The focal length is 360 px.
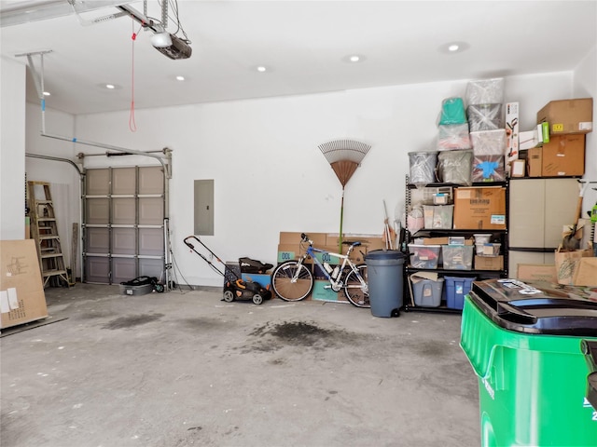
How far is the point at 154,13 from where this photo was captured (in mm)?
3322

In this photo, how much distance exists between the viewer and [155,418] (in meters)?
2.20

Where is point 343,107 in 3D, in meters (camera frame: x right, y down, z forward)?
(0.67, -1.73, 5.34)

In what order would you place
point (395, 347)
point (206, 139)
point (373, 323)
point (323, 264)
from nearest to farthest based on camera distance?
point (395, 347)
point (373, 323)
point (323, 264)
point (206, 139)

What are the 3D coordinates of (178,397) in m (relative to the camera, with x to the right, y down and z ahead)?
(-0.82, 1.19, 2.46)

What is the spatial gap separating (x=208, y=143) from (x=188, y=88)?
991 millimetres

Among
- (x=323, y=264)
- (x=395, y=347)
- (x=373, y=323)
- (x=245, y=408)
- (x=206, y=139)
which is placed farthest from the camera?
(x=206, y=139)

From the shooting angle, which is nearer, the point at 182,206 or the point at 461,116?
the point at 461,116

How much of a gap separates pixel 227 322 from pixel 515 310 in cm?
359

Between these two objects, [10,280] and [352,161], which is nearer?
[10,280]

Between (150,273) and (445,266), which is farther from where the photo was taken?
(150,273)

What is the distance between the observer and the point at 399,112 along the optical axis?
5.11 m

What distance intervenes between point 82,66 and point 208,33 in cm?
199

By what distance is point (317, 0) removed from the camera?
3.07 m

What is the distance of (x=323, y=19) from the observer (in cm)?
339

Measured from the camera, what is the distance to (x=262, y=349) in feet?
10.8

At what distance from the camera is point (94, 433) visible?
2053mm

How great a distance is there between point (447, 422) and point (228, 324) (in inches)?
102

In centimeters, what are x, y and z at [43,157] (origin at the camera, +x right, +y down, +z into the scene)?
(-434, -112, 610)

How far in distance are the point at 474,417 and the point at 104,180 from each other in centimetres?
669

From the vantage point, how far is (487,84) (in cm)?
441

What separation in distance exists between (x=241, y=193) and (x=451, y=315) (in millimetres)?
3550

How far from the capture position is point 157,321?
4211 millimetres
